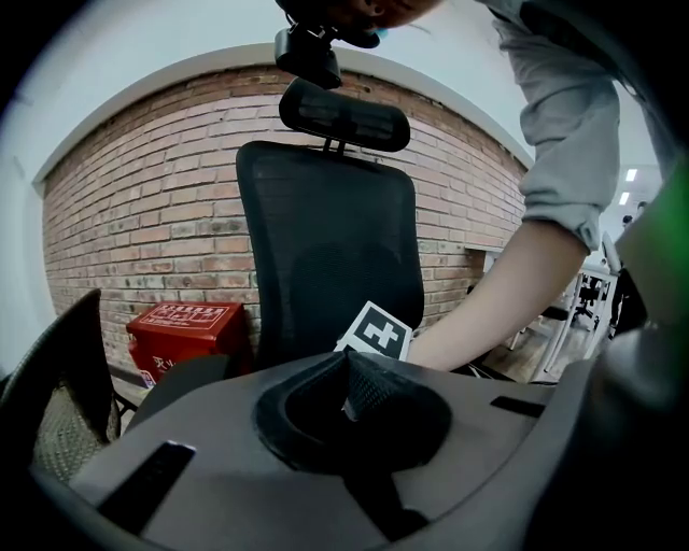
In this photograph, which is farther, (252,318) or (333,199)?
(252,318)

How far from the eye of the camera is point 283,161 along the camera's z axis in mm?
347

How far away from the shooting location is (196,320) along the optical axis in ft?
1.18

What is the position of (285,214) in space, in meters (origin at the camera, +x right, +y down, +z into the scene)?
(-0.130, -0.128, 0.341)

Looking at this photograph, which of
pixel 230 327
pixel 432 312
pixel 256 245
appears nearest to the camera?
pixel 256 245

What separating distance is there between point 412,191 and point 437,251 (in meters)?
0.31

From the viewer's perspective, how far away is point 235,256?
1.582 ft

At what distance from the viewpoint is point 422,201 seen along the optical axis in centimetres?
61.3

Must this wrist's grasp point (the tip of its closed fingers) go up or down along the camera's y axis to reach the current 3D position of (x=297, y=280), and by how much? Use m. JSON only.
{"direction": "up", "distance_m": 0.036}

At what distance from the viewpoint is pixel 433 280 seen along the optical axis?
27.45 inches

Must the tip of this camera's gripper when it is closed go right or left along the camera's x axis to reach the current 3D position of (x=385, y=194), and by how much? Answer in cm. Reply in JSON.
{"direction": "right", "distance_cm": 12.2}

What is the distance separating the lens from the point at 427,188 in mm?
608

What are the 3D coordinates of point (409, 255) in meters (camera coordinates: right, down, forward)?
(0.200, -0.051, 0.476)

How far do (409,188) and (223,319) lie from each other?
720 mm

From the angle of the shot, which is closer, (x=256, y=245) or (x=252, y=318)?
(x=256, y=245)

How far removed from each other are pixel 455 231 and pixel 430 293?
1.068 ft

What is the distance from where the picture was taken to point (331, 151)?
47.9 cm

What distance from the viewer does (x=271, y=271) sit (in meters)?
0.32

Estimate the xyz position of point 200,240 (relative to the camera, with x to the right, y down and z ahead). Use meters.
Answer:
(-0.489, -0.108, 0.445)

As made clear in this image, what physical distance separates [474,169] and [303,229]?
96.7 cm

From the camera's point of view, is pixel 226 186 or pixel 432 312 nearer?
pixel 226 186

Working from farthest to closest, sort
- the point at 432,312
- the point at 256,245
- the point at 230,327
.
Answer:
the point at 432,312, the point at 230,327, the point at 256,245

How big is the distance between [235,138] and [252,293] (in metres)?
0.55

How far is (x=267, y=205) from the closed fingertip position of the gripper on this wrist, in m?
0.34

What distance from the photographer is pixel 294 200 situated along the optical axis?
0.35 metres

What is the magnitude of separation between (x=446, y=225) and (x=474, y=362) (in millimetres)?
575

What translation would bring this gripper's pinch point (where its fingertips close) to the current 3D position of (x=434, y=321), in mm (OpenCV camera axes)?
(452, 198, 638)
